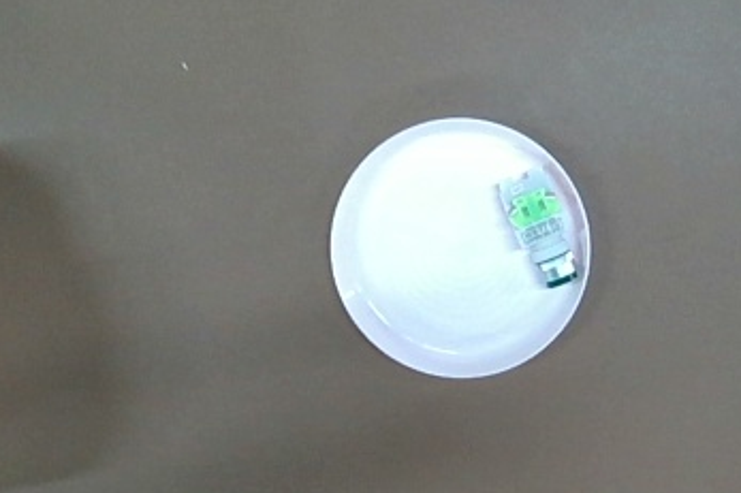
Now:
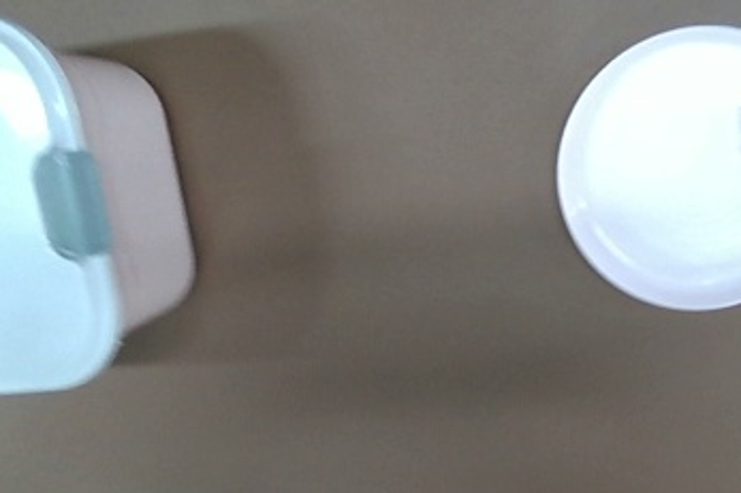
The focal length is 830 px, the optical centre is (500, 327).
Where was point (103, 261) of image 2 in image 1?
out of view
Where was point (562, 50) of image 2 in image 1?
[322, 148]
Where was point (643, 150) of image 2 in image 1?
[410, 234]
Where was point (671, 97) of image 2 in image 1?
[428, 183]
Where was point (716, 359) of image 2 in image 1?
[504, 421]
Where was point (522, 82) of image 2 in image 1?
[287, 181]
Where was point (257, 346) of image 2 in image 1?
[45, 470]
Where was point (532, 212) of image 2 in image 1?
[313, 302]
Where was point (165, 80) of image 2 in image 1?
out of view
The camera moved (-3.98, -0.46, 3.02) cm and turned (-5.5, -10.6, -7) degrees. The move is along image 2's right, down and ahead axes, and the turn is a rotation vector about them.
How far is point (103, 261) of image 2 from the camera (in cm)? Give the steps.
Match in image 1: out of view, so can't triangulate
Depth by eye: about 51.9 cm
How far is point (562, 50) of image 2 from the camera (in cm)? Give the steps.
Match in image 1: (322, 148)
Lens distortion: small
Without the rotation = (322, 148) rotated by (5.5, 10.6, 7) degrees = (503, 56)
Disparity in x = 503 - 562 = -59 px
Pixels from centre = 503 - 500 = 3 px
Depth = (focal length * move right - pixels from centre * move ahead) / disparity = (830 * (-3.98) - 3 * 3.02) / (-59) = (-3303.4 - 9.06) / (-59) = -3312.46 / (-59) = 56.1 cm
